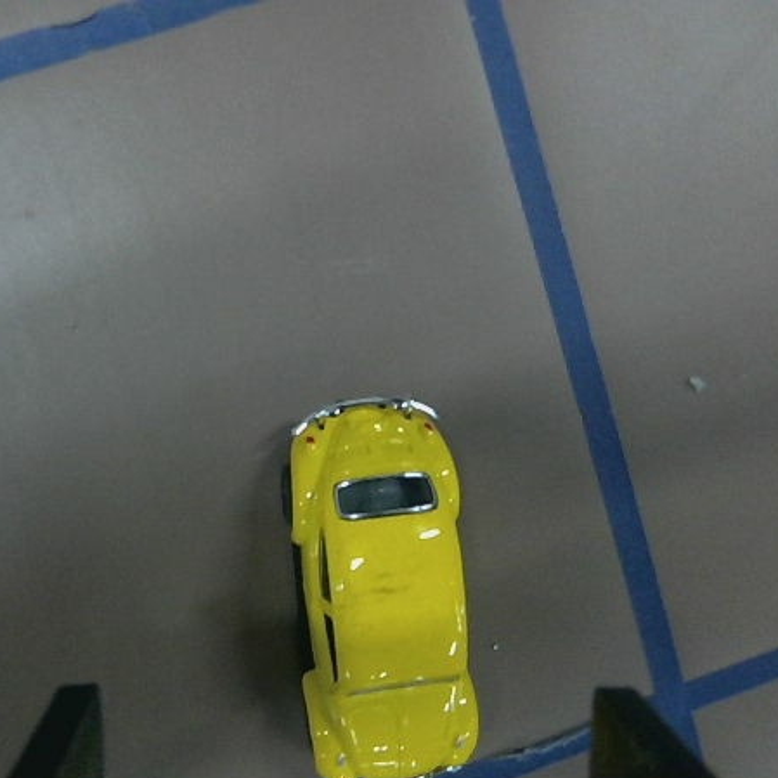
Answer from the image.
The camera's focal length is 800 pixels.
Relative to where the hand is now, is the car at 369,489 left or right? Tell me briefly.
My answer: right.

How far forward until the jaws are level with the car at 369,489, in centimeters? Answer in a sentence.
The car at 369,489 is 5.2 cm ahead.

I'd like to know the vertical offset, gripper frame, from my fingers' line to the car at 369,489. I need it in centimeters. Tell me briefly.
Looks like 3.4 cm up.

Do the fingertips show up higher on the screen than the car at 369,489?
No.

